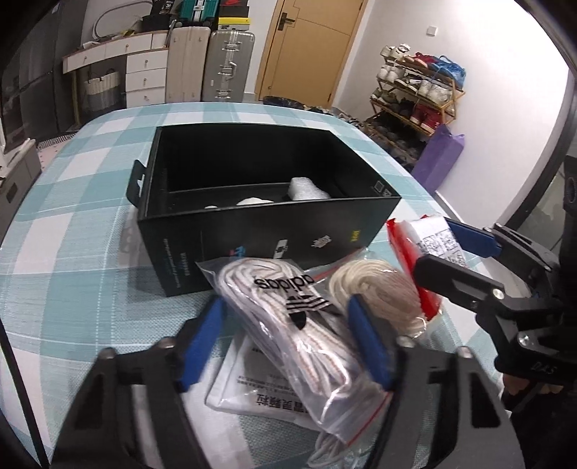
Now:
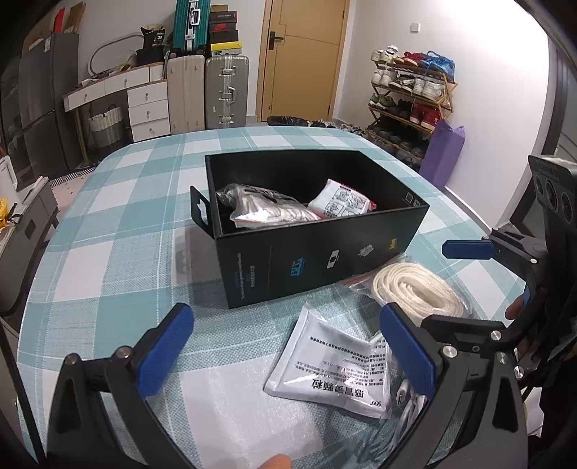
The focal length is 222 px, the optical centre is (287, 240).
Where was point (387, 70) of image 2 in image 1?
[395, 67]
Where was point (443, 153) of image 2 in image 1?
[439, 158]
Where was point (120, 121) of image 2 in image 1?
[117, 86]
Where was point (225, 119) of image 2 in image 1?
[222, 94]
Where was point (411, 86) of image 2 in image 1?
[417, 86]
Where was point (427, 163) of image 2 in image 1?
[421, 165]
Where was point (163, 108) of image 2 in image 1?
[161, 77]
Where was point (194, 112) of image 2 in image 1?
[191, 84]
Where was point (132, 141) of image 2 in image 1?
[125, 107]
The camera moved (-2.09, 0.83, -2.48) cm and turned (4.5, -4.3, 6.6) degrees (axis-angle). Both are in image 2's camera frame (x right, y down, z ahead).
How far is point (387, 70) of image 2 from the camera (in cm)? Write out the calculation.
In image 1: (395, 67)
Lens distortion: too large to triangulate
Depth by eye ~ 118.4 cm
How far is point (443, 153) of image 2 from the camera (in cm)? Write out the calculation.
In image 1: (439, 158)
Lens distortion: too large to triangulate
Depth by eye ~ 103.1 cm
